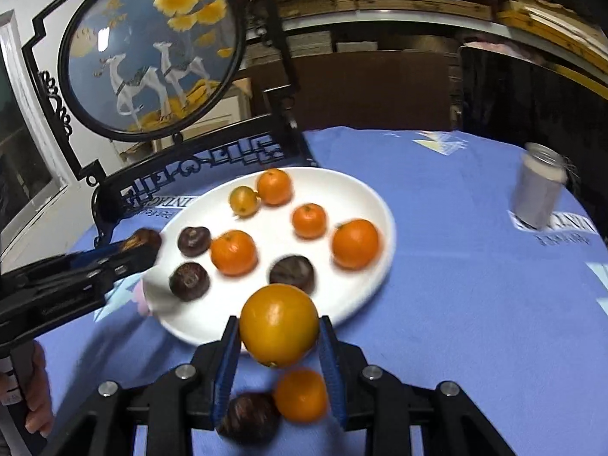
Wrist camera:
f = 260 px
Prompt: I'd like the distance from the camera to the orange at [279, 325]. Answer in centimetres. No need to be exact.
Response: Depth: 11 cm.

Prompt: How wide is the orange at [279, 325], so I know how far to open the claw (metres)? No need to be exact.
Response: About 0.04 m, judging by the image.

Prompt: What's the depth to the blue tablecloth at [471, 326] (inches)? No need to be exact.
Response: Around 6 in.

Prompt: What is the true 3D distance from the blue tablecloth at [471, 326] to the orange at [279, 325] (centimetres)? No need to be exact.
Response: 17 cm

